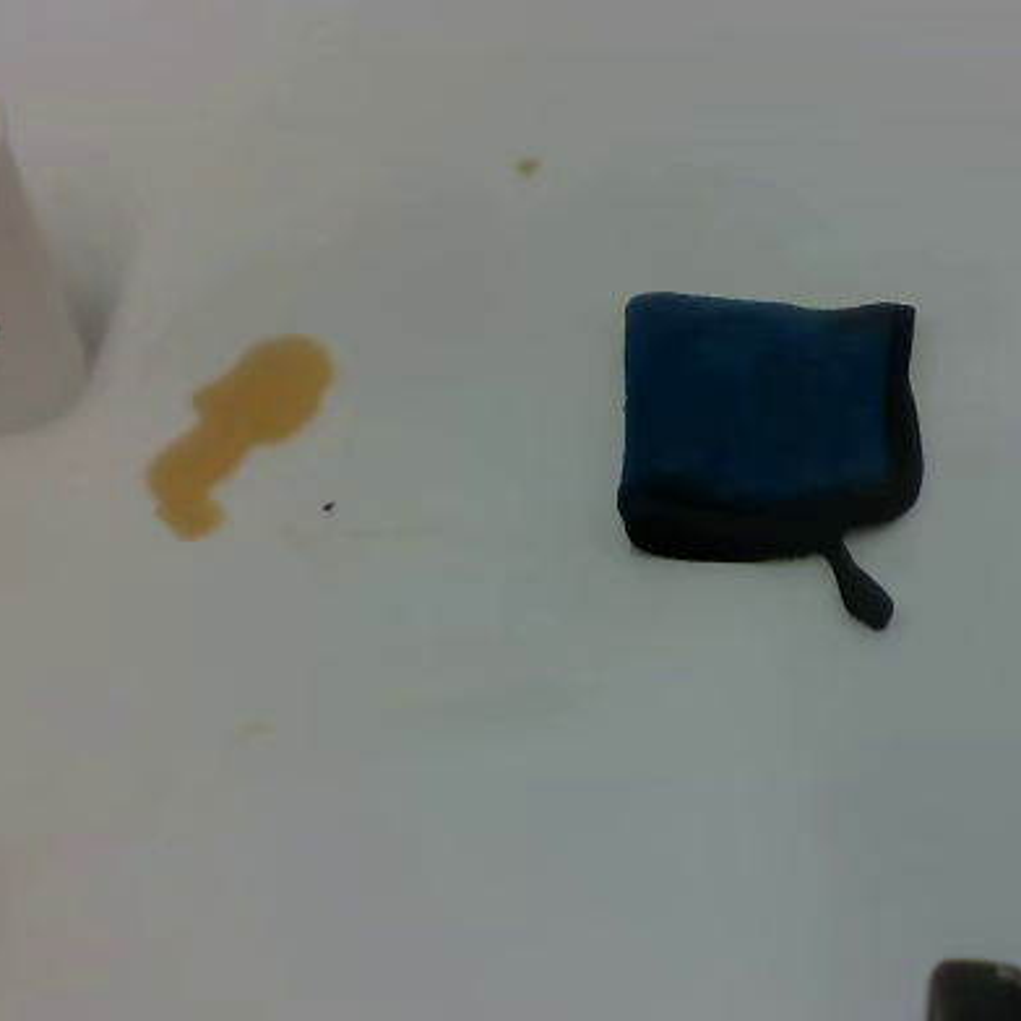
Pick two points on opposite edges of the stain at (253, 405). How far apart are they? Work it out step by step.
Real size ≈ 9.6 cm
Edge pixels: (159, 514), (312, 339)
Apparent size = √((312 - 159)² + (514 - 339)²) = 232 px
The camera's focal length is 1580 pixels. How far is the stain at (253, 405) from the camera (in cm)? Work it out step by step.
Depth = focal length × real size / apparent size = 1580 × 9.6 / 232 = 65.4 cm
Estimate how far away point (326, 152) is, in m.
0.70
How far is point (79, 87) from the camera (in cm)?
73.2
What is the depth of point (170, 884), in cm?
51.7
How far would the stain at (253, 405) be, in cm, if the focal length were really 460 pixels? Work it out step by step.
Depth = focal length × real size / apparent size = 460 × 9.6 / 232 = 19.0 cm
